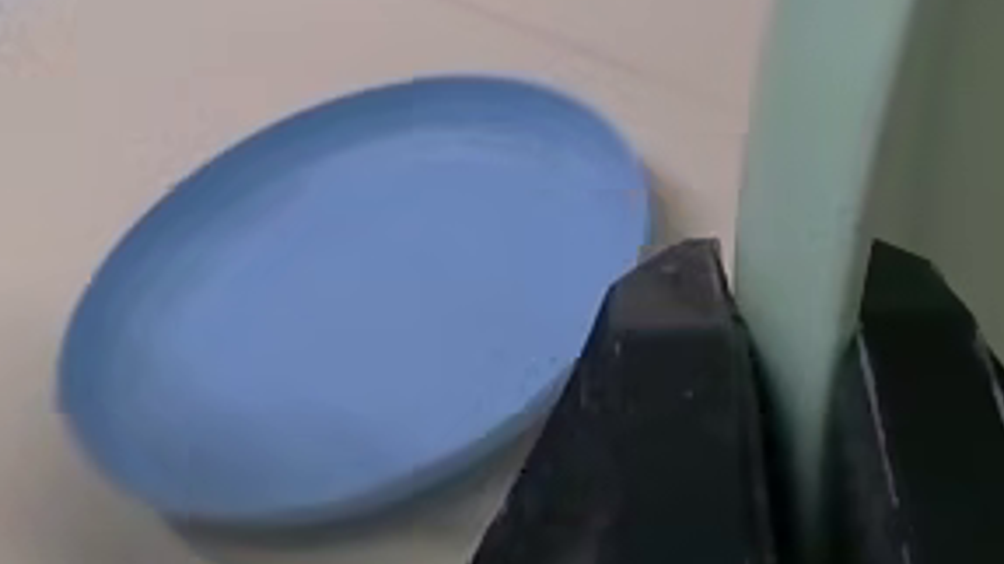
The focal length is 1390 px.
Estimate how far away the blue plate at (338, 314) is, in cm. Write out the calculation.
Real span ≈ 18.2 cm
Opposite edges: (95, 461), (626, 142)
Apparent span = √((626 − 95)² + (461 − 142)²) = 619 px
Depth = focal length × real span / apparent span = 1390 × 18.2 / 619 = 40.9 cm
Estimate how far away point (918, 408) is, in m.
0.070
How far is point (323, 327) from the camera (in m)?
0.427
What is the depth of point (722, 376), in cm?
7.1
